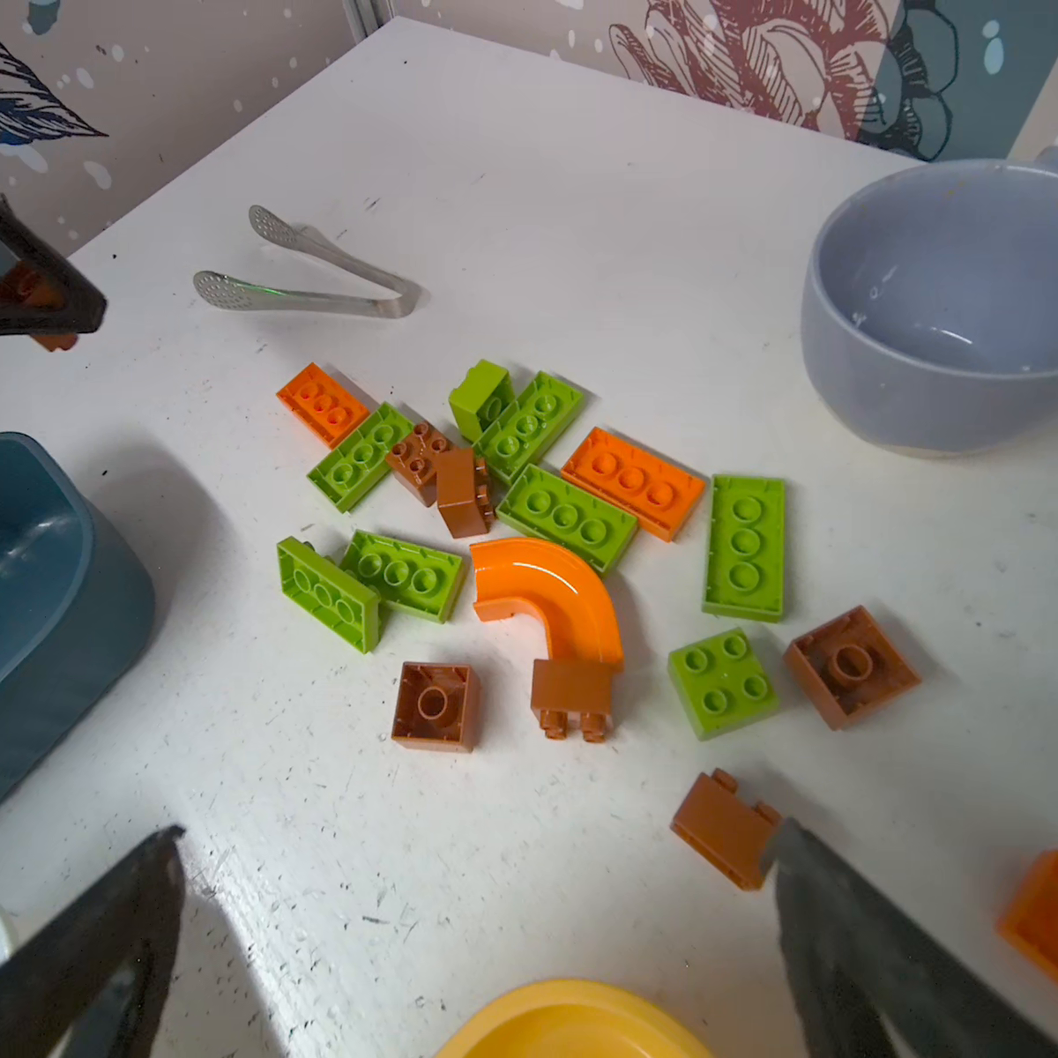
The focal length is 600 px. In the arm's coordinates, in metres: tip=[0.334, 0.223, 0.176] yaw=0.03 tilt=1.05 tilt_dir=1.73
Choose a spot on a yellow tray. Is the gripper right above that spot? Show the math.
Yellow tray: pixel (556, 1008)
Going straight down, the gripper lands at: (570, 897)
Gap right in the picture ≈ 0.000 m
Gap up in the picture ≈ -0.026 m
Picture right, in the arm's axes = (cos(yaw), sin(yaw)) = (cos(0.03), sin(0.03)) = (1.000, 0.030)
Picture up, in the arm's axes = (-sin(yaw), cos(yaw)) = (-0.030, 1.000)
Move = gap right × picture right + gap up × picture up = 0.000 × (1.000, 0.030) + (-0.026) × (-0.030, 1.000) = (0.001, -0.026) m
Target = tip + move = (0.334, 0.223) + (0.001, -0.026) = (0.335, 0.197) m
Length of the move = √(0.001² + (-0.026)²) = 0.026 m
Lined up (within 0.02 m)? 0.026 ≥ 0.02, so no
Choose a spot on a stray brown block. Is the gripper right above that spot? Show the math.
Stray brown block: pixel (726, 831)
Going straight down, the gripper lands at: (570, 897)
Gap right in the picture ≈ 0.058 m
Gap up in the picture ≈ 0.016 m
Picture right, in the arm's axes = (cos(yaw), sin(yaw)) = (cos(0.03), sin(0.03)) = (1.000, 0.030)
Picture up, in the arm's axes = (-sin(yaw), cos(yaw)) = (-0.030, 1.000)
Move = gap right × picture right + gap up × picture up = 0.058 × (1.000, 0.030) + 0.016 × (-0.030, 1.000) = (0.058, 0.018) m
Target = tip + move = (0.334, 0.223) + (0.058, 0.018) = (0.392, 0.241) m
Length of the move = √(0.058² + 0.018²) = 0.061 m
Lined up (within 0.02 m)? 0.061 ≥ 0.02, so no
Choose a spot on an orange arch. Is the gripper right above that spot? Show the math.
Orange arch: pixel (532, 578)
Going straight down, the gripper lands at: (570, 897)
Gap right in the picture ≈ -0.005 m
Gap up in the picture ≈ 0.122 m
Picture right, in the arm's axes = (cos(yaw), sin(yaw)) = (cos(0.03), sin(0.03)) = (1.000, 0.030)
Picture up, in the arm's axes = (-sin(yaw), cos(yaw)) = (-0.030, 1.000)
Move = gap right × picture right + gap up × picture up = -0.005 × (1.000, 0.030) + 0.122 × (-0.030, 1.000) = (-0.009, 0.122) m
Target = tip + move = (0.334, 0.223) + (-0.009, 0.122) = (0.325, 0.345) m
Length of the move = √((-0.009)² + 0.122²) = 0.122 m
Lined up (within 0.02 m)? 0.122 ≥ 0.02, so no
